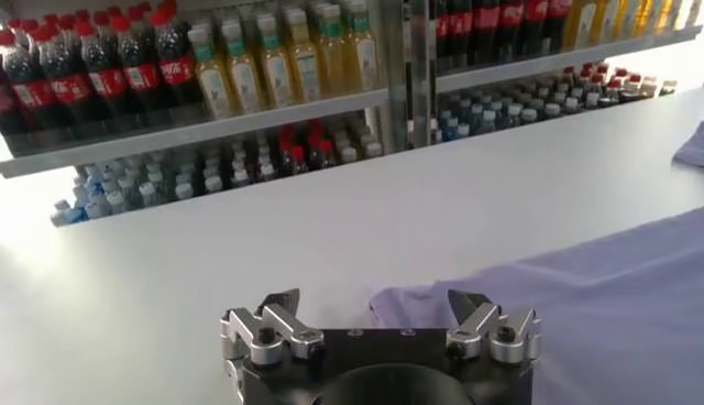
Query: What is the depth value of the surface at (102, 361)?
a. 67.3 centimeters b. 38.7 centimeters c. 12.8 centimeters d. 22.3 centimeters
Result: d
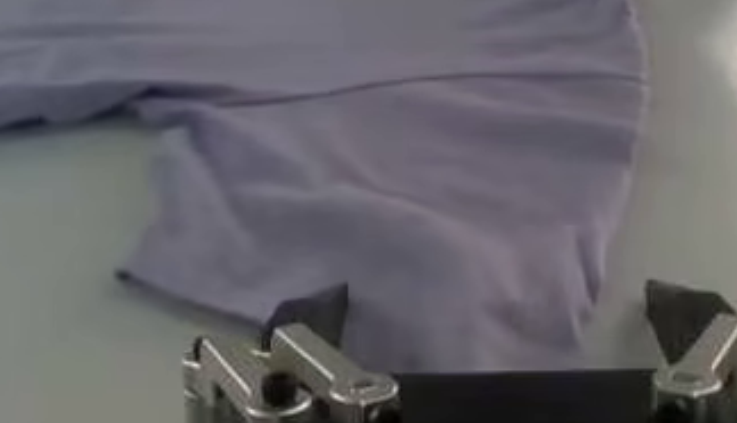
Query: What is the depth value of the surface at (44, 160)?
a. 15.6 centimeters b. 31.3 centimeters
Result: b
